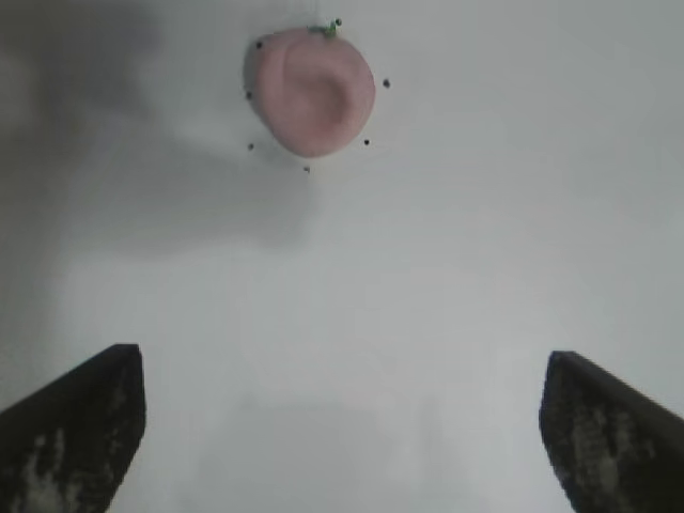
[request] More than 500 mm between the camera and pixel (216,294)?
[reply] no
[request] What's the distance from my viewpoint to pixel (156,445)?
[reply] 291 mm
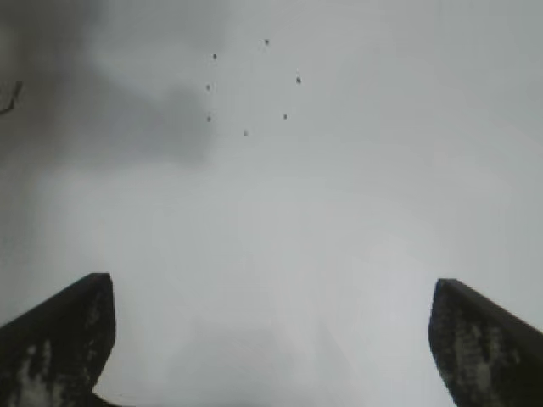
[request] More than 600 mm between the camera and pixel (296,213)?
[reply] no
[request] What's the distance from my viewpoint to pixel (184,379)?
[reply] 327 mm
